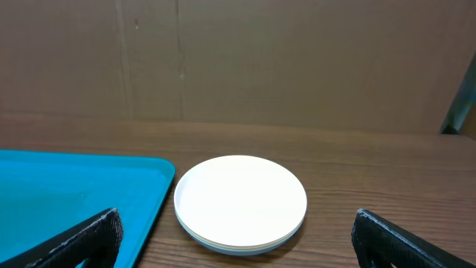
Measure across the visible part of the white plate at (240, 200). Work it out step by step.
True size ≈ 18.0 cm
Edges: (174, 201), (306, 201)
Apparent size = 306 - 174 = 132 px
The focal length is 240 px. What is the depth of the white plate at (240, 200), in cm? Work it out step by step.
Distance = focal length * true size / apparent size = 240 * 18.0 / 132 = 32.7 cm
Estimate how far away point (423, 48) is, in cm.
52.5
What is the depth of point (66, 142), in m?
0.52
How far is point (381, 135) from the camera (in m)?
0.58
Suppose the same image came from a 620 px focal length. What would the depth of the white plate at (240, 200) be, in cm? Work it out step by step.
Distance = focal length * true size / apparent size = 620 * 18.0 / 132 = 84.5 cm
